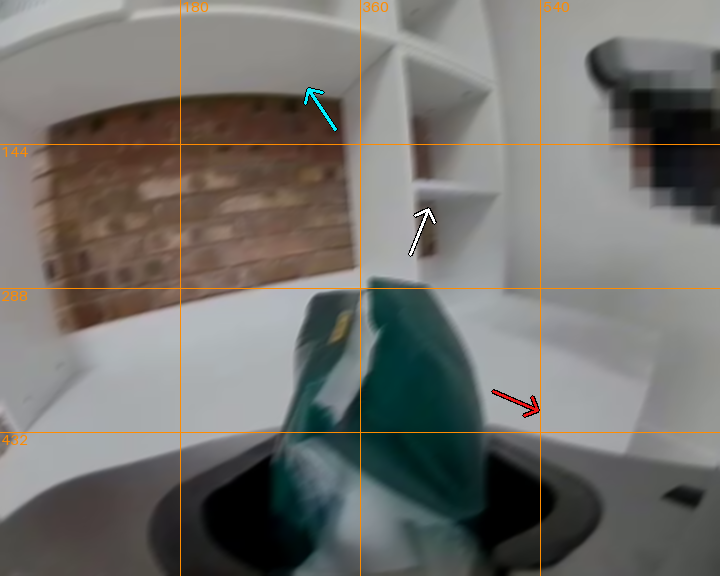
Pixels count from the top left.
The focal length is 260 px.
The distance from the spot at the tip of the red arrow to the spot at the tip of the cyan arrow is 719 mm.
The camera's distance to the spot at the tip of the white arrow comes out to 774 mm.
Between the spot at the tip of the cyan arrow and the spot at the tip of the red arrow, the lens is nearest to the spot at the tip of the red arrow.
